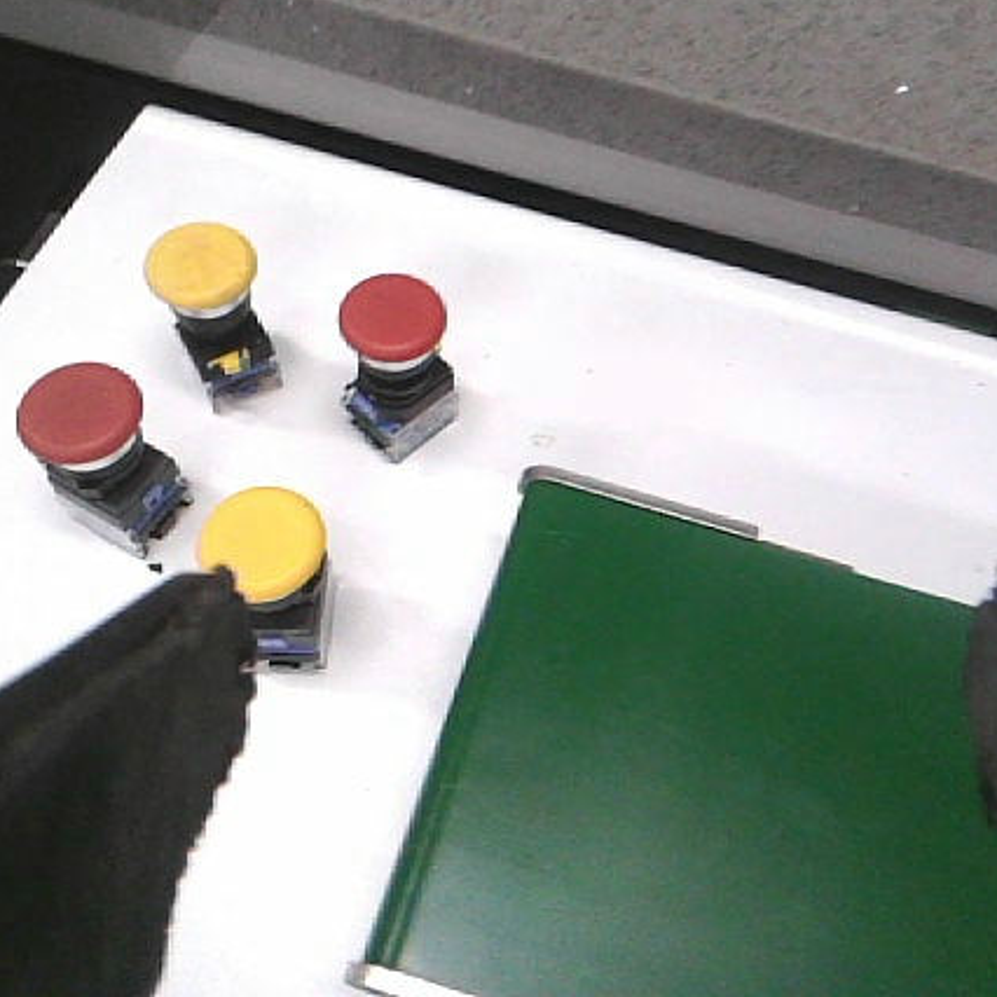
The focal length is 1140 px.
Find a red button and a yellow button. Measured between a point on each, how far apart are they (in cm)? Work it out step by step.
Red button: pixel (80, 413), depth: about 36.9 cm
Yellow button: pixel (263, 534), depth: about 35.3 cm
Offset in the image plane: about 7.3 cm
Depth offset = 36.9 - 35.3 = 1.6 cm
Distance = sqrt(offset in the image plane^2 + depth offset^2) = sqrt(7.3^2 + 1.6^2) = 7.5 cm
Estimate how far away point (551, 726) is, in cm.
33.9
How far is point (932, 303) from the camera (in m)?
0.529
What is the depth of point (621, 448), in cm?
46.9
